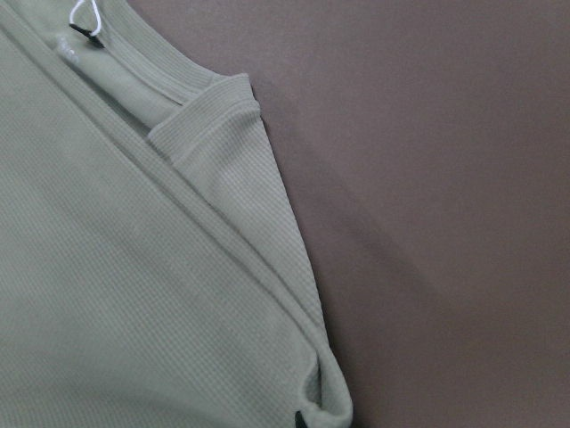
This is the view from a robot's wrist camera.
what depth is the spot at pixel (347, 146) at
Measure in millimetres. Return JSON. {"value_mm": 206}
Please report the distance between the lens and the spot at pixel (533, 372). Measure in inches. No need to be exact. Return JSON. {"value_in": 7}
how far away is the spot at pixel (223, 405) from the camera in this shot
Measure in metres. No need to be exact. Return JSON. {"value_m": 0.17}
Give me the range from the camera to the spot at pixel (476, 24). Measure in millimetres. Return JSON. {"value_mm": 209}
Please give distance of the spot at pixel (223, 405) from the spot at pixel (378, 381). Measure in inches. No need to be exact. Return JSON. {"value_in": 3}
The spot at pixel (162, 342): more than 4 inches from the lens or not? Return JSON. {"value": true}
